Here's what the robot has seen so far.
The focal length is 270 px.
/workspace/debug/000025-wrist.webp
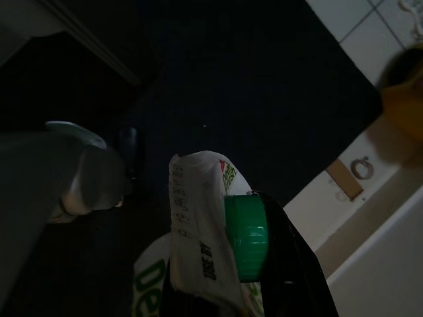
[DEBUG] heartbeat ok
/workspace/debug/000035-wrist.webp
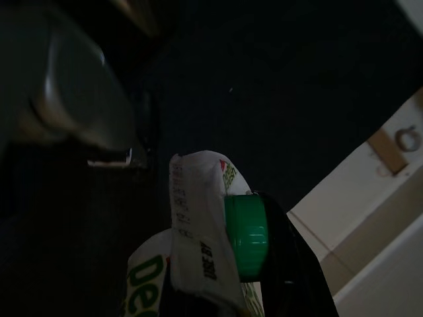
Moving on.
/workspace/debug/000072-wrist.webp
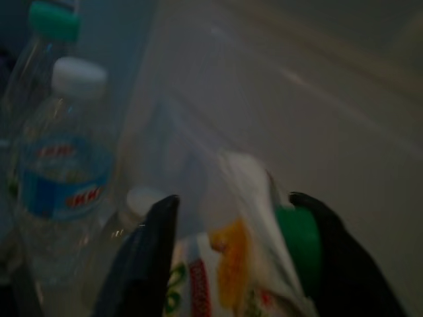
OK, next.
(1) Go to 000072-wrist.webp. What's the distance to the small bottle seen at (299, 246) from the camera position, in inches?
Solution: 2.8 inches
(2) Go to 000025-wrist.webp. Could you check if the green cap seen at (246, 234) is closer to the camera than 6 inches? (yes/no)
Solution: Yes
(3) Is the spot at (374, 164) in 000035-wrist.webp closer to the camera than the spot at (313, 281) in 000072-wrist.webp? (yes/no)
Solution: No
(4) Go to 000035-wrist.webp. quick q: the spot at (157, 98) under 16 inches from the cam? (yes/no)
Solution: No
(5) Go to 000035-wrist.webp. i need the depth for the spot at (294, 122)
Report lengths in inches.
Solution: 23.4 inches
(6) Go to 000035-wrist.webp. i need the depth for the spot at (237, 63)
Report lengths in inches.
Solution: 22.1 inches
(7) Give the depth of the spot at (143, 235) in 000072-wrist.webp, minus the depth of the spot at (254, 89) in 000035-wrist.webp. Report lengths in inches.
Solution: -19.6 inches
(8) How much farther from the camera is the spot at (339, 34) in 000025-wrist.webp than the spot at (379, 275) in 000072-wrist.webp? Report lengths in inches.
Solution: 24.4 inches
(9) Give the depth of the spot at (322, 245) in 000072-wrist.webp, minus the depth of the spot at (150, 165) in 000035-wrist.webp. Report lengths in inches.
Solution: -19.7 inches
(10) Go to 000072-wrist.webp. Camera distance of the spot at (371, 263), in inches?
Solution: 2.7 inches
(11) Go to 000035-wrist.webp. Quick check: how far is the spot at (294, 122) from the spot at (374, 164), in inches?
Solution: 9.0 inches
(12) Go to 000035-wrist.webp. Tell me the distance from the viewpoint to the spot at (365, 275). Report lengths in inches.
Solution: 21.7 inches
